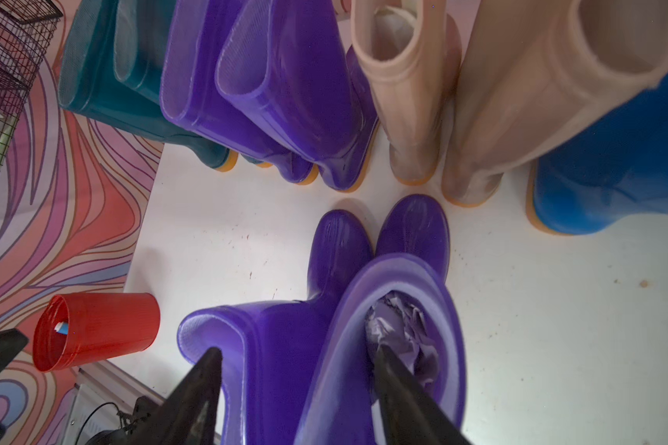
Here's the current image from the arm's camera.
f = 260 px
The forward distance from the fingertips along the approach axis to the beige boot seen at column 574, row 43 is 5.9 centimeters.
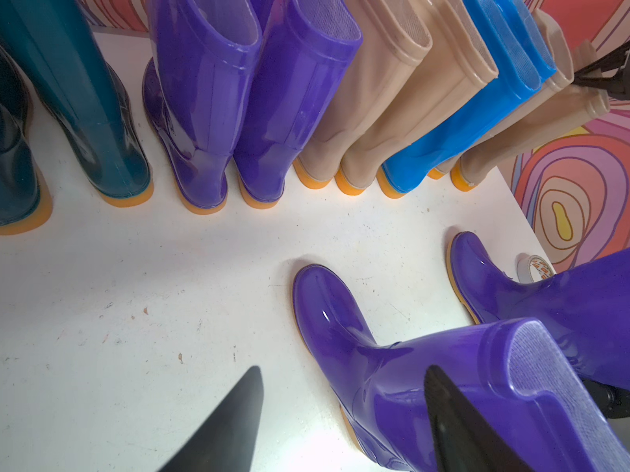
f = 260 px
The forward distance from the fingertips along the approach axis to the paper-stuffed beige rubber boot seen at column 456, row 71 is 25.6 centimeters.
